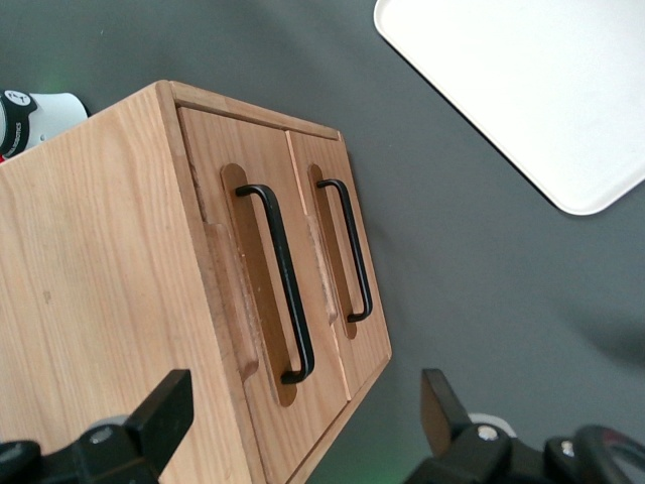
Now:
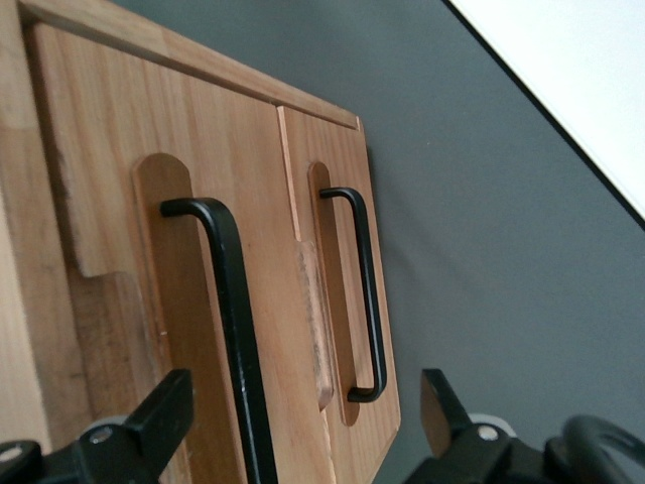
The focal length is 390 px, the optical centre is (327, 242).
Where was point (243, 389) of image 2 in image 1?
[287, 280]
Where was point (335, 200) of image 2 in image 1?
[327, 188]
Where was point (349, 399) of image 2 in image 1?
[348, 321]
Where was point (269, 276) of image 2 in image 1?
[290, 235]
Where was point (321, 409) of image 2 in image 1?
[330, 324]
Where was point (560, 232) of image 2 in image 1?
[486, 198]
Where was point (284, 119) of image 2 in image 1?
[290, 138]
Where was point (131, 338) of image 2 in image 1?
[229, 256]
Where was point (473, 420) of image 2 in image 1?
on the gripper
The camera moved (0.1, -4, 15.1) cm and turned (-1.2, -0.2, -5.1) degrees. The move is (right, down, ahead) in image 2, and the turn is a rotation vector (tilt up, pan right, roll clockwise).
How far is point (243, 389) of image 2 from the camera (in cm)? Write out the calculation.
In image 1: (287, 280)
Lens distortion: small
Without the rotation = (287, 280) rotated by (1.2, 0.2, 5.1) degrees = (286, 268)
Disparity in y = 268 − 389 = -121 px
Pixels from centre = 268 − 242 = 26 px
Depth = (focal length × move down − pixels from centre × move ahead) ÷ disparity = (390 × (-4) − 26 × 15.1) ÷ (-121) = (-1560 − 392.6) ÷ (-121) = -1952.6 ÷ (-121) = 16.1 cm
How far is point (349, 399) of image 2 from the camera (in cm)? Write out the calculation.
In image 1: (348, 321)
Lens distortion: small
Without the rotation = (348, 321) rotated by (1.2, 0.2, 5.1) degrees = (343, 314)
Disparity in y = 314 − 399 = -85 px
Pixels from centre = 314 − 242 = 72 px
Depth = (focal length × move down − pixels from centre × move ahead) ÷ disparity = (390 × (-4) − 72 × 15.1) ÷ (-85) = (-1560 − 1087.2) ÷ (-85) = -2647.2 ÷ (-85) = 31.1 cm
